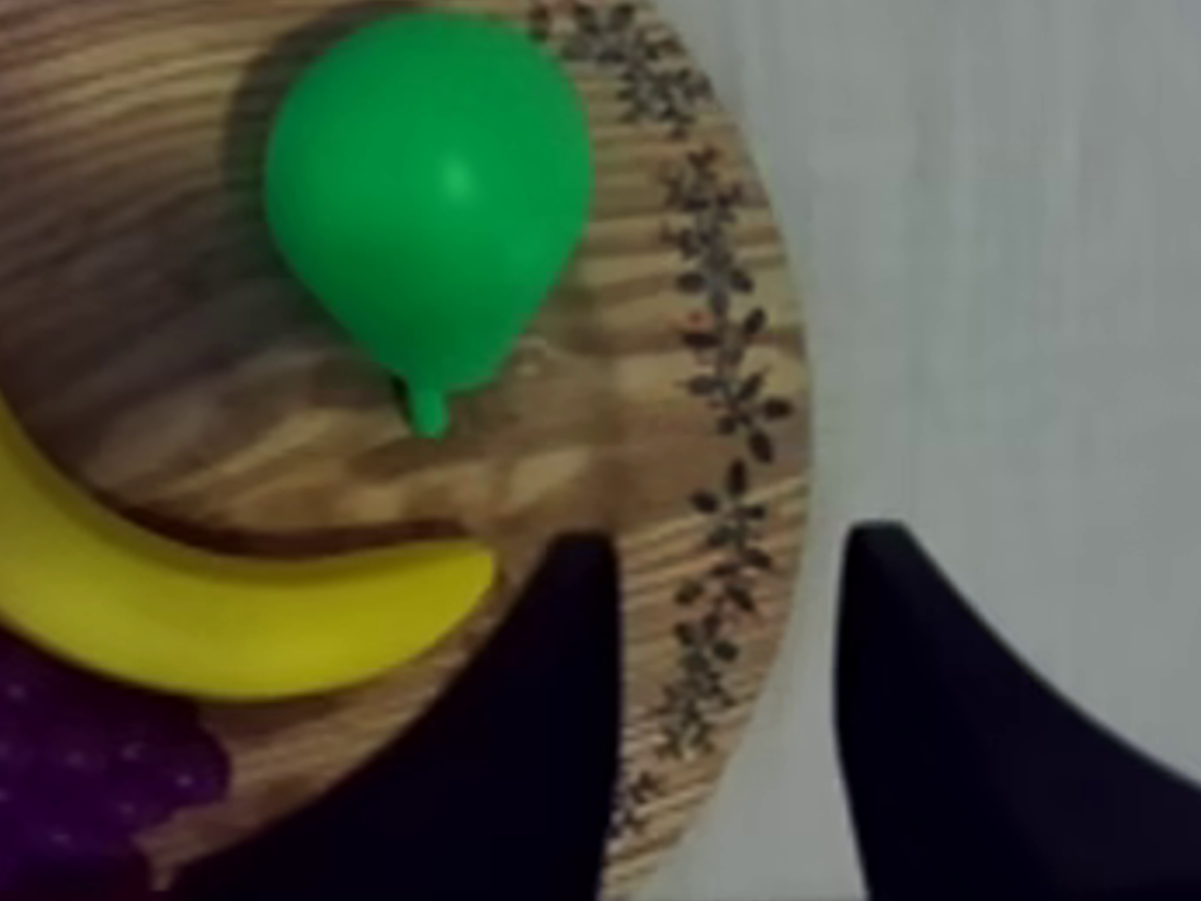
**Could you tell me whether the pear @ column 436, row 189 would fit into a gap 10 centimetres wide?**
yes

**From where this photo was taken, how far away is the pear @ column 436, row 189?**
26.2 centimetres

